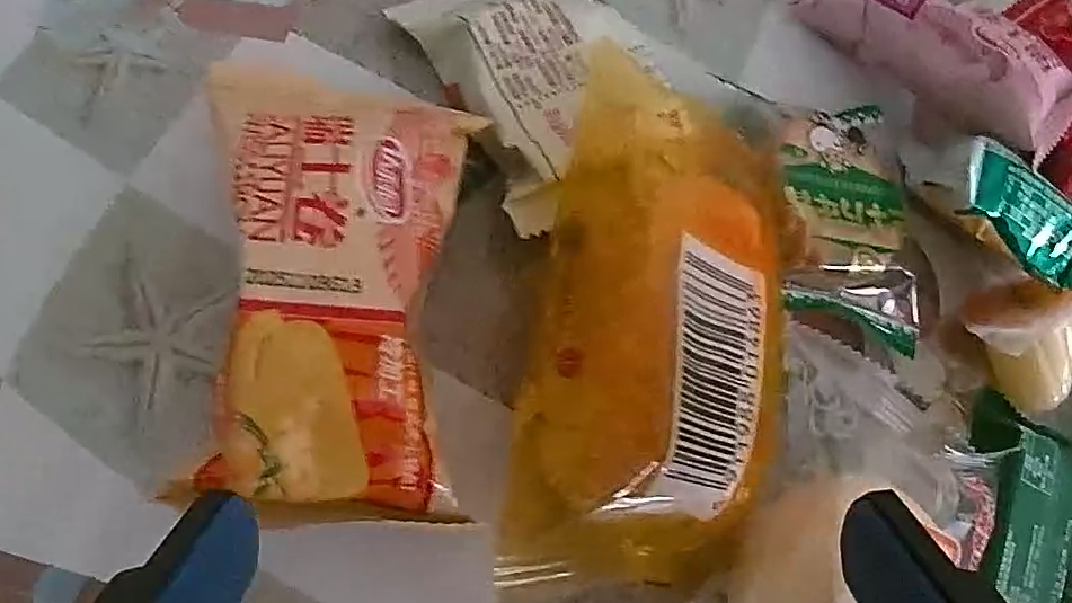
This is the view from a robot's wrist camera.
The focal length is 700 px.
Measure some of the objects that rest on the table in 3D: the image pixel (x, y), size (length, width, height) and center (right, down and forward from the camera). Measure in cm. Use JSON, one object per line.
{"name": "yellow snack package", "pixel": [647, 405], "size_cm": [10.0, 4.6, 4.7], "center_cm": [2.1, 0.7, 13.8]}

